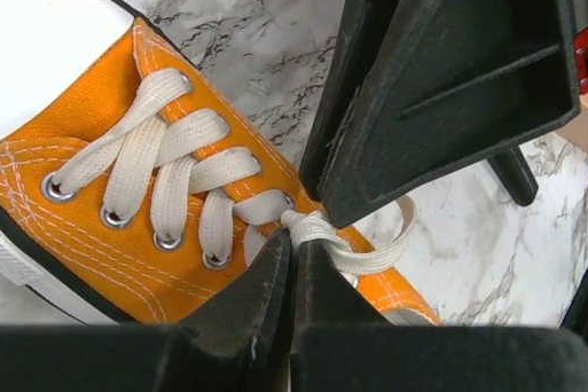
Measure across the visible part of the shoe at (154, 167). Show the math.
Actual size ≈ 8.1 cm
Opposite edges: (39, 294), (221, 95)
Size in the image = √((221 − 39)² + (294 − 95)²) = 270 px
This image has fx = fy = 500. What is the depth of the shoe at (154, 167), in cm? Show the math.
Distance = focal length × actual size / size in the image = 500 × 8.1 / 270 = 15.0 cm
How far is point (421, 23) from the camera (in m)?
0.126
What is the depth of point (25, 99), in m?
0.134
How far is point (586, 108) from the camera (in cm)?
35.6
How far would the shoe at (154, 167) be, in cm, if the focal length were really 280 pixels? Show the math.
Distance = focal length × actual size / size in the image = 280 × 8.1 / 270 = 8.4 cm
